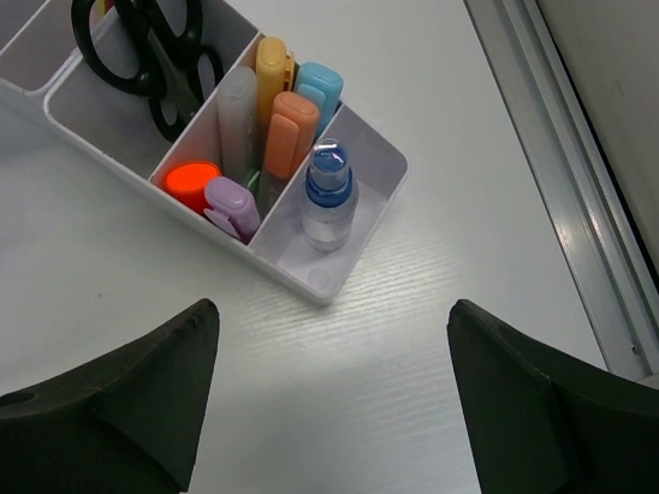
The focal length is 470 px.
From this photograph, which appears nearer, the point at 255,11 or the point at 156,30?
the point at 156,30

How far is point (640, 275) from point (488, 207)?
0.416 ft

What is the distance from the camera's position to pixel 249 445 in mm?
294

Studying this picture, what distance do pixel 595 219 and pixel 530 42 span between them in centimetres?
15.3

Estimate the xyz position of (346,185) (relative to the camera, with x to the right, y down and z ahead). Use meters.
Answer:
(0.008, -0.028, 0.214)

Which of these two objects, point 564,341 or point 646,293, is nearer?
point 564,341

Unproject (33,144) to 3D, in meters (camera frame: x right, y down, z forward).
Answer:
(-0.208, -0.072, 0.331)

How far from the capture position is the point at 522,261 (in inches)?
12.68

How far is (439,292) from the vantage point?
0.316 metres

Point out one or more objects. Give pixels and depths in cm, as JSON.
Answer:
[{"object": "small blue-capped bottle", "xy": [330, 197], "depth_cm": 21.8}, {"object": "metal rail", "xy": [575, 186], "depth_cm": 34.7}, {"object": "organizer", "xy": [291, 279], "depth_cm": 24.1}]

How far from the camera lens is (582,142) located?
1.199 ft

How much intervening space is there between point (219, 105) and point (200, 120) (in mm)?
12

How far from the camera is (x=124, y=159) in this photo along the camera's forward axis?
10.07 inches

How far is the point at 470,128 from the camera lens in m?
0.341

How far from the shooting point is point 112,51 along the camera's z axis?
205 mm

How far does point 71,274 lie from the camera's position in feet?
1.028

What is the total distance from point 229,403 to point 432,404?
128mm
